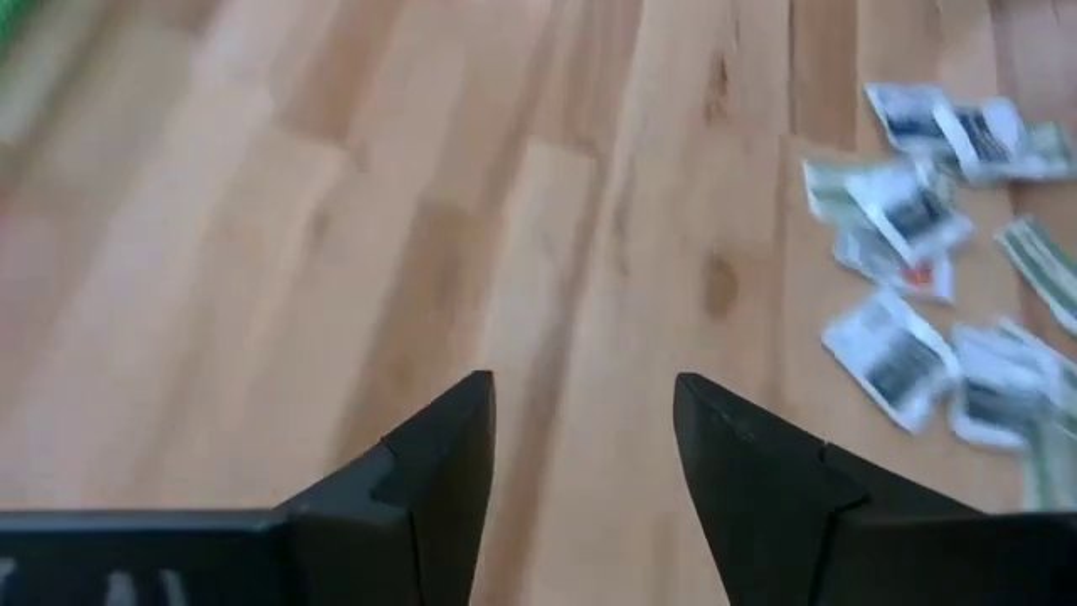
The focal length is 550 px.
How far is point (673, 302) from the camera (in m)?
0.256
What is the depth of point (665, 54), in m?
0.307
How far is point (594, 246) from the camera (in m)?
0.261
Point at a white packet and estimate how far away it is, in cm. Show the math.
Location: (899, 359)
Edge pixels: (853, 309), (936, 399)
Apparent size = √((936 - 853)² + (399 - 309)²) = 122 px
Physical size ≈ 5.4 cm
Distance from the camera = focal length × physical size / apparent size = 550 × 5.4 / 122 = 24.3 cm
